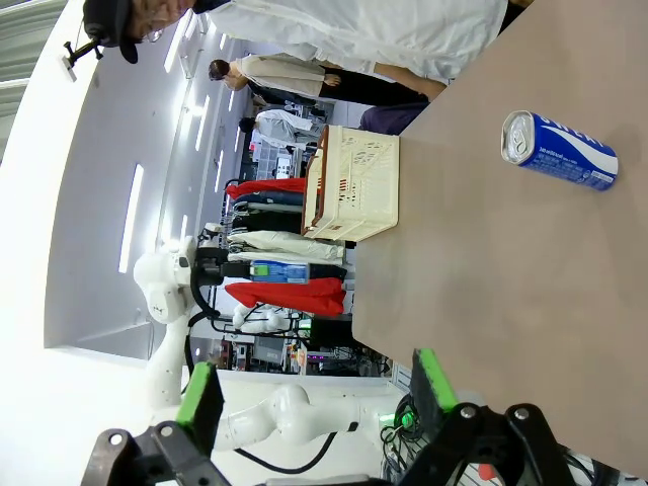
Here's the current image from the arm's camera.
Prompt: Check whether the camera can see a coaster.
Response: No

Prompt: So how far away from us is the surface at [455, 291] in this picture in centimeters?
Response: Approximately 62.2 cm

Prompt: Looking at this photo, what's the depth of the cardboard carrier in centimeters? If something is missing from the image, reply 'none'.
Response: none

Prompt: Point to the basket, then give the depth in centimeters. If something is missing from the image, reply 'none'.
Response: [365, 182], 91.7 cm

